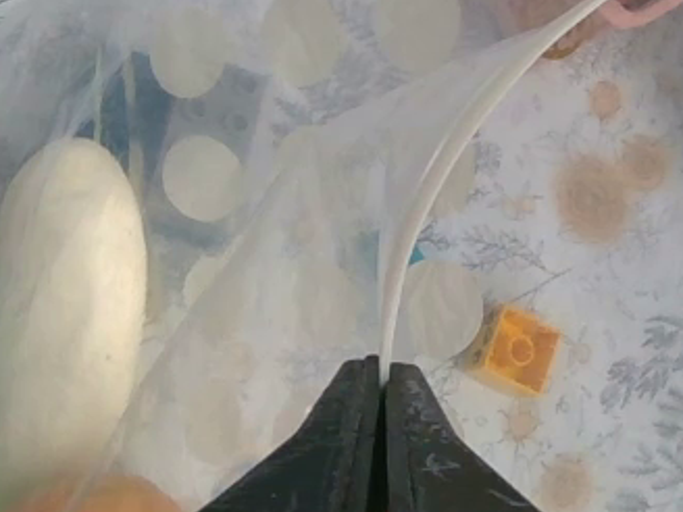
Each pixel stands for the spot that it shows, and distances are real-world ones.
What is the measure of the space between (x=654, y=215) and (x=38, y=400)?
1.042 feet

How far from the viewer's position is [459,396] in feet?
1.309

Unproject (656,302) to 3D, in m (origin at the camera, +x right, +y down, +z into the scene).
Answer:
(0.161, 0.024, 0.448)

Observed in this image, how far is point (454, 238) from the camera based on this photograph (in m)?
0.413

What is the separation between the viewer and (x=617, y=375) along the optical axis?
0.431 meters

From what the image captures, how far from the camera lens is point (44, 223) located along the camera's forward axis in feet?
0.976

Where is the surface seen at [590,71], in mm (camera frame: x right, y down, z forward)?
(129, -95, 457)

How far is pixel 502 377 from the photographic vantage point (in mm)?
385

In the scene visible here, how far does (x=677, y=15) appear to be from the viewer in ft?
1.595

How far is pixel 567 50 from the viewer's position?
45.4cm

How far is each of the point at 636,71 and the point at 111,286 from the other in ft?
1.009

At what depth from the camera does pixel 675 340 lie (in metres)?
0.448

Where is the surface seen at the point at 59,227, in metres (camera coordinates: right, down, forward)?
(-0.091, -0.009, 0.296)

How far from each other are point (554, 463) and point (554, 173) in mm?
140

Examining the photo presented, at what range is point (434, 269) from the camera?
1.315ft

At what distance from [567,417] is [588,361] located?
1.18 inches
